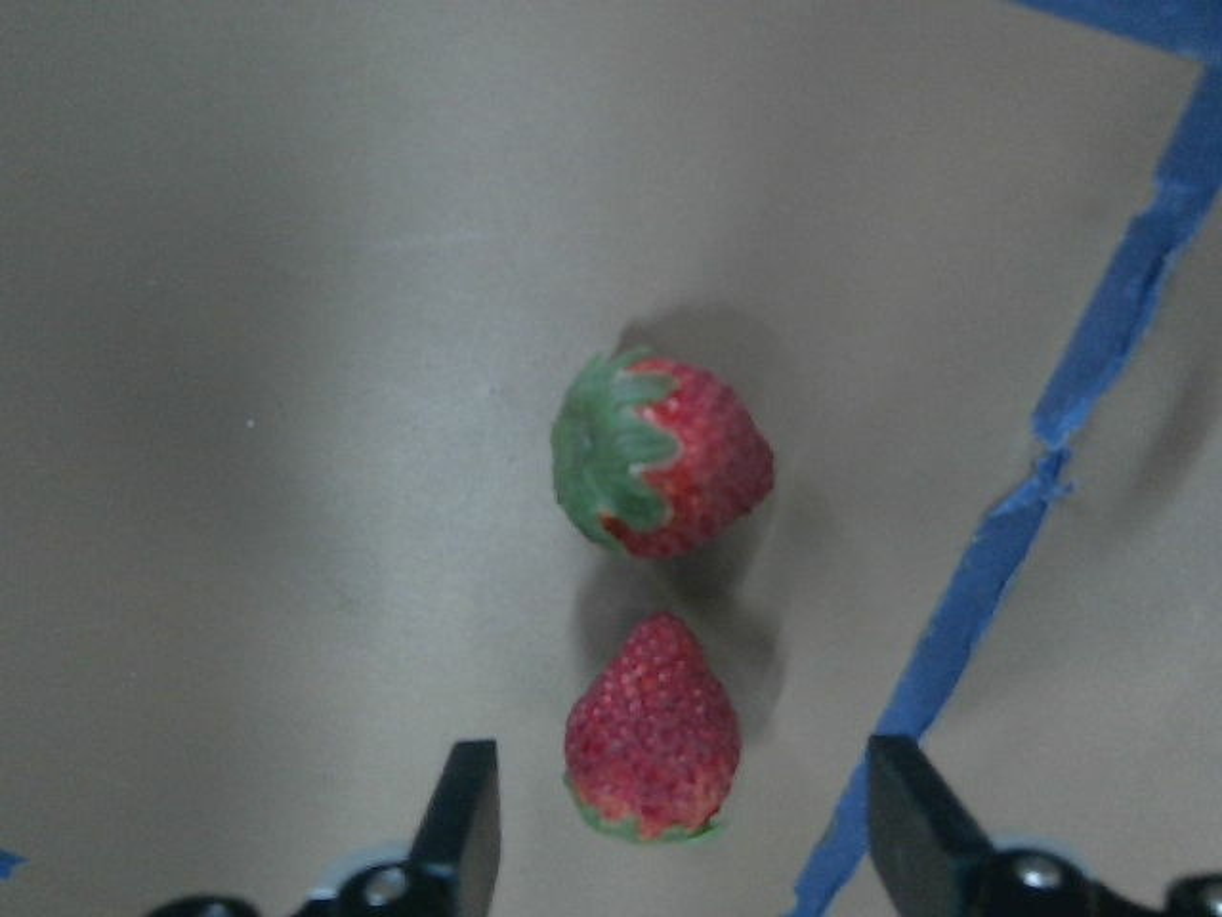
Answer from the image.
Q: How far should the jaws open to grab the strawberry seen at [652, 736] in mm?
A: 30 mm
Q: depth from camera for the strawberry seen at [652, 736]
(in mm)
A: 149 mm
